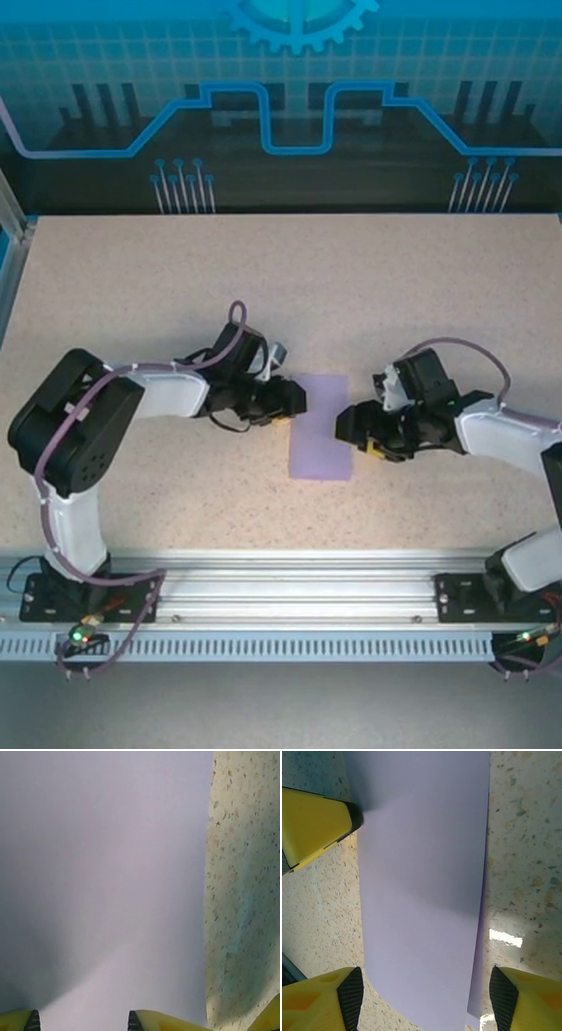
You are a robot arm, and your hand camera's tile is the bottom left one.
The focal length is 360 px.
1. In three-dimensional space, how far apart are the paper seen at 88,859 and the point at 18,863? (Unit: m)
approx 0.023 metres
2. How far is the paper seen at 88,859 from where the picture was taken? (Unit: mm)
That's 98 millimetres.
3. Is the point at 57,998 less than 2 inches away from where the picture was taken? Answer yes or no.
no
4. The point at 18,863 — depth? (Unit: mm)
80 millimetres.
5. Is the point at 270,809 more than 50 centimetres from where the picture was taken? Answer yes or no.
no
